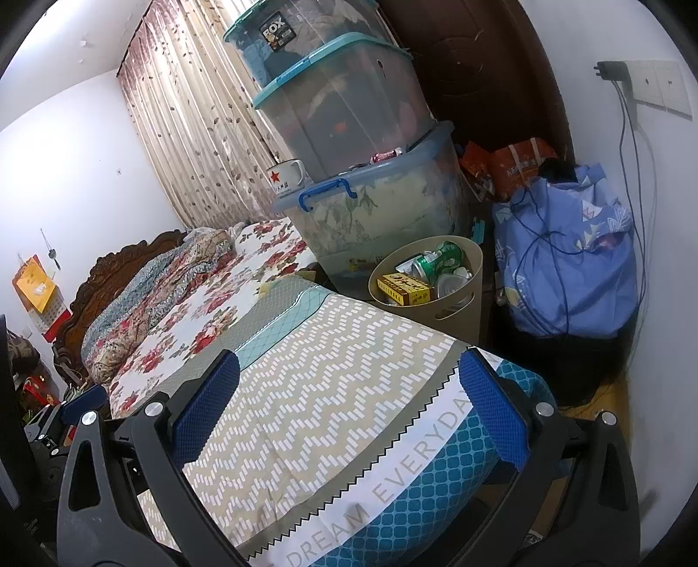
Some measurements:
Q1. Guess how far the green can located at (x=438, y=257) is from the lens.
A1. Estimated at 46.7 centimeters.

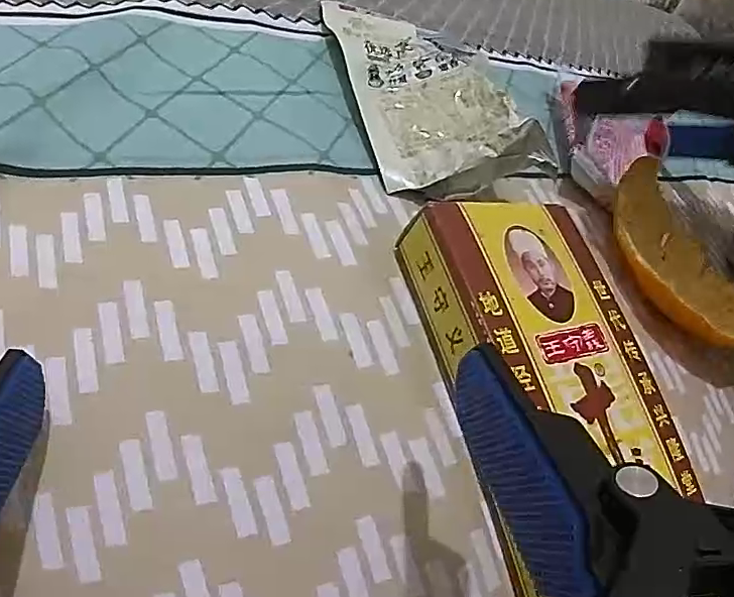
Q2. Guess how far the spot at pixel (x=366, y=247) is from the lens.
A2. Estimated at 19.0 centimeters.

